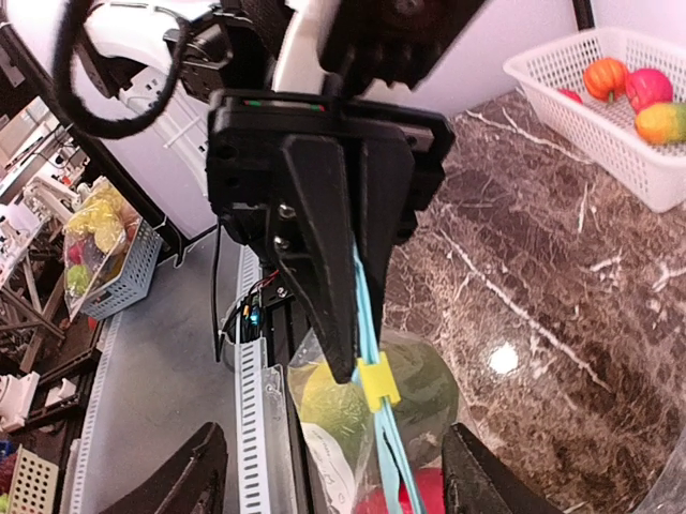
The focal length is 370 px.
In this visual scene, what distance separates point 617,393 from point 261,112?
0.328 m

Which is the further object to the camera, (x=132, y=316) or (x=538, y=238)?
(x=132, y=316)

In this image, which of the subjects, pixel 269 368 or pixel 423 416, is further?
pixel 269 368

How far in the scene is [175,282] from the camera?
67.9 cm

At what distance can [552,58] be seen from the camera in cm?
45.3

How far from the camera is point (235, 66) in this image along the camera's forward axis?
20.0 centimetres

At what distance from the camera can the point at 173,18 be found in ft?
0.724

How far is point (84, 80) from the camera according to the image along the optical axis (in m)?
0.503

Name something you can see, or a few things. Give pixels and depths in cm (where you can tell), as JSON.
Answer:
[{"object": "green-yellow fruit", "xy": [343, 402], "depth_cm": 12.7}, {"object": "white mesh basket", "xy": [557, 80]}]

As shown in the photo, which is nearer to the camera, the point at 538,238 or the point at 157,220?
the point at 538,238

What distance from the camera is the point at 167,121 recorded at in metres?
0.390

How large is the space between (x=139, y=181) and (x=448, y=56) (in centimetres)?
64.4

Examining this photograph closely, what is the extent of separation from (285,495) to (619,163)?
1.652 ft

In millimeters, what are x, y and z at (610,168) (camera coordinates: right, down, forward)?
(343, -110, 355)

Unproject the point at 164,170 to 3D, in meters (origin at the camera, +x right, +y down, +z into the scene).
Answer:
(-0.332, -0.172, 0.659)

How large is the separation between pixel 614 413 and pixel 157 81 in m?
0.573

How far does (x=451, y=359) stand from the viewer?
332 millimetres

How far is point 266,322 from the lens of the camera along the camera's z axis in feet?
1.582
